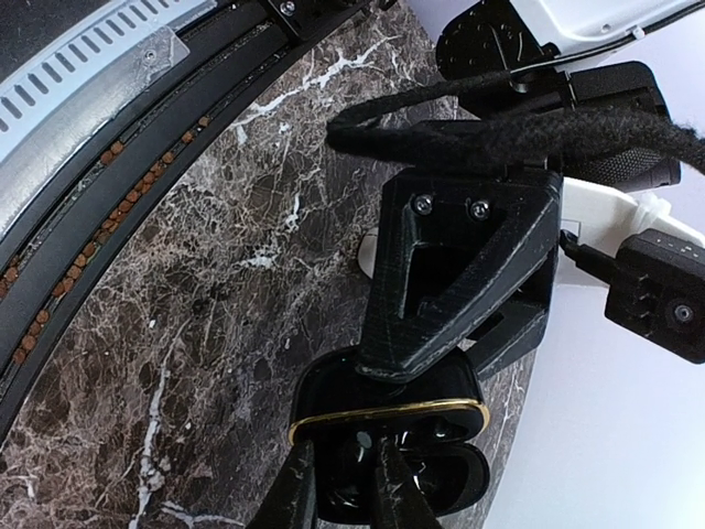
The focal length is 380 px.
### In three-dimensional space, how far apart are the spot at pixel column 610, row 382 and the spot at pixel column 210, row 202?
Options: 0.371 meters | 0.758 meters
0.758 meters

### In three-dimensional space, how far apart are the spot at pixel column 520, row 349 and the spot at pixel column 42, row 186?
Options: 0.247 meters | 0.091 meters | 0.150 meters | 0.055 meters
0.247 meters

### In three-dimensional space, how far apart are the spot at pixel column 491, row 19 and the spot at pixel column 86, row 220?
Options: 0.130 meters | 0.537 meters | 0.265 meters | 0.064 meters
0.265 meters

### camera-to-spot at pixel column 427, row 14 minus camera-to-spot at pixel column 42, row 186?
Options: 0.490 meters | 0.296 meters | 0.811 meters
0.296 meters

